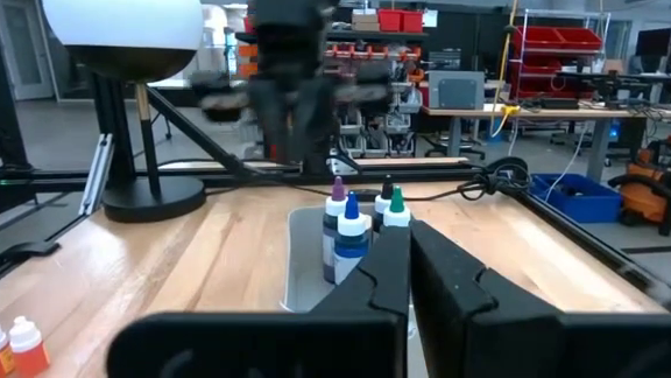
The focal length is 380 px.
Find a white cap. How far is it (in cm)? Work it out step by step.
Position in the image: (26, 337)
Endpoints: (25, 317), (25, 351)
Span in pixels = 351 − 317 = 34 px
Actual span ≈ 2.6 cm
Distance from the camera = focal length × actual span ÷ span in pixels = 380 × 2.6 ÷ 34 = 29.1 cm
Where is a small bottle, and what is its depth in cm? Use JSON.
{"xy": [337, 201], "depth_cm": 40.6}
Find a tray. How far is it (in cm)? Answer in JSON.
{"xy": [308, 288], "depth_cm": 41.8}
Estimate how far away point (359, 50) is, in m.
2.207
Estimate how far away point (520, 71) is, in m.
3.546
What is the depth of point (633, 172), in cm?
244.7
